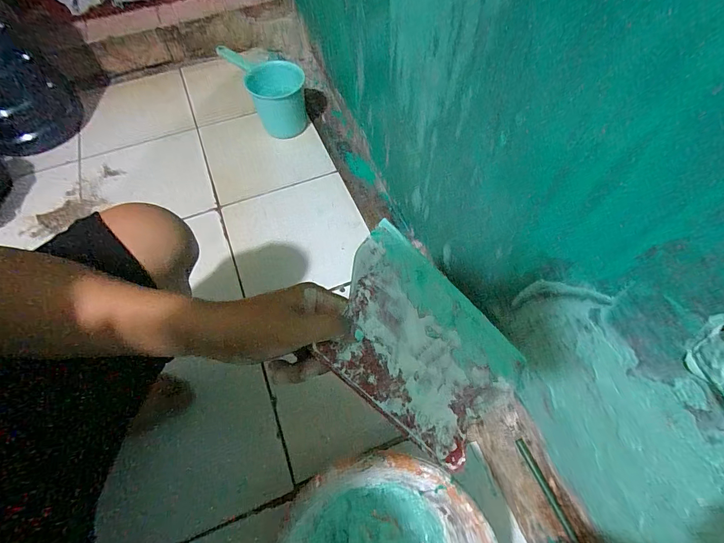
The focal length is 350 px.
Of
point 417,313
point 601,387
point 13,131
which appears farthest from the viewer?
point 13,131

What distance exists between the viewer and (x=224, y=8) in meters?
1.09

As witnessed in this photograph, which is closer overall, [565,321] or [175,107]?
[565,321]

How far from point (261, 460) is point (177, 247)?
0.40 meters

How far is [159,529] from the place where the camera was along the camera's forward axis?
530mm

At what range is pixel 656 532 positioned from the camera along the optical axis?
0.38 meters

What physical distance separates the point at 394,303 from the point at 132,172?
3.065 feet

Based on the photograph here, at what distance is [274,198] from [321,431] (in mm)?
526

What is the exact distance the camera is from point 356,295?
12.15 inches

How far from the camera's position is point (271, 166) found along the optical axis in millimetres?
966

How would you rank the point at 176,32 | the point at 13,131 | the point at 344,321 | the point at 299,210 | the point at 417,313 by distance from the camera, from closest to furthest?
1. the point at 344,321
2. the point at 417,313
3. the point at 299,210
4. the point at 13,131
5. the point at 176,32

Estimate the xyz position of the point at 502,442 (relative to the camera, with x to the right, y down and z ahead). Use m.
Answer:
(0.232, 0.283, 0.575)

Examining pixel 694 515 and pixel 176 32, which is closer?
pixel 694 515

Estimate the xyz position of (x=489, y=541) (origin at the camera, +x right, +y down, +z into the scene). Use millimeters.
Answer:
(141, 296, 383)

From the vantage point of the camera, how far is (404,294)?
324 mm

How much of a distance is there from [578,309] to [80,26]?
1625 mm

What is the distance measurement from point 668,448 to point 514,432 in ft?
0.95

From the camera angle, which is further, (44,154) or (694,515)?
(44,154)

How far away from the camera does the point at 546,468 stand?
1.826 feet

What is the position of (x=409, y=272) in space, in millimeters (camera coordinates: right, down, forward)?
(45, 1, 334)

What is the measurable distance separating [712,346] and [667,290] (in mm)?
46

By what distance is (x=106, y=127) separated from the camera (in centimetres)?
105.6

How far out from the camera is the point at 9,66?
0.91 metres
